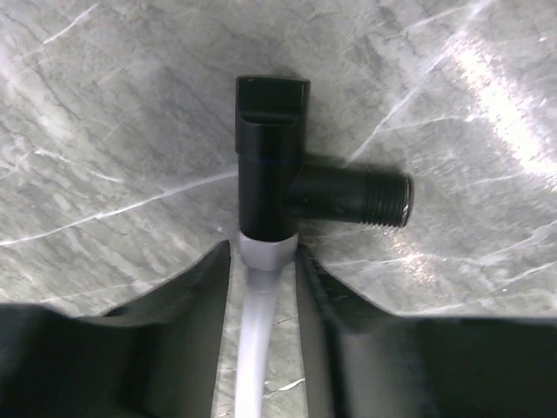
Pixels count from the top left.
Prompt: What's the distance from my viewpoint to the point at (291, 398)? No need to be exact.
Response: roughly 0.19 meters

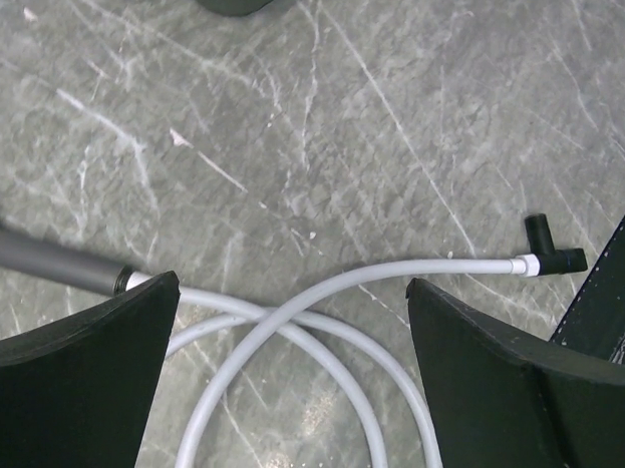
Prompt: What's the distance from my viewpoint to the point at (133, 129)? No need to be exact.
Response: roughly 0.38 meters

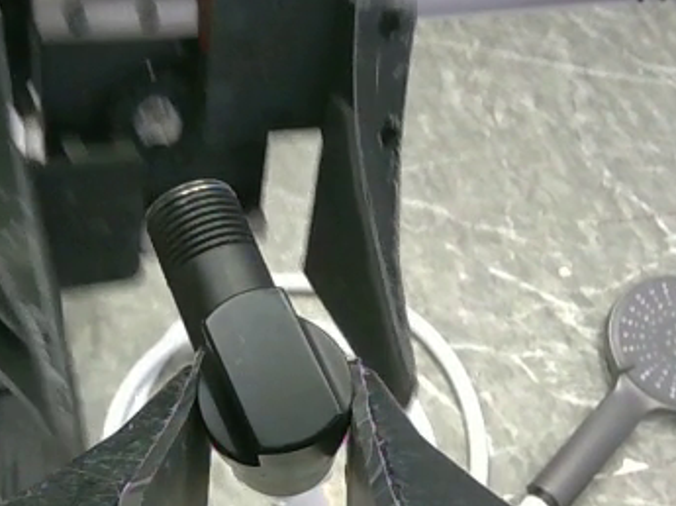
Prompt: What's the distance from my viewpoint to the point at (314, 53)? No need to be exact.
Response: roughly 0.24 meters

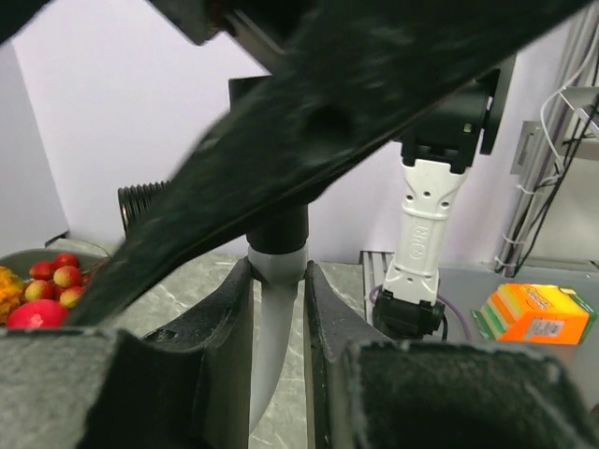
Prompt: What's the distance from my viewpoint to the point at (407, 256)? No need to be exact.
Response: roughly 0.43 meters

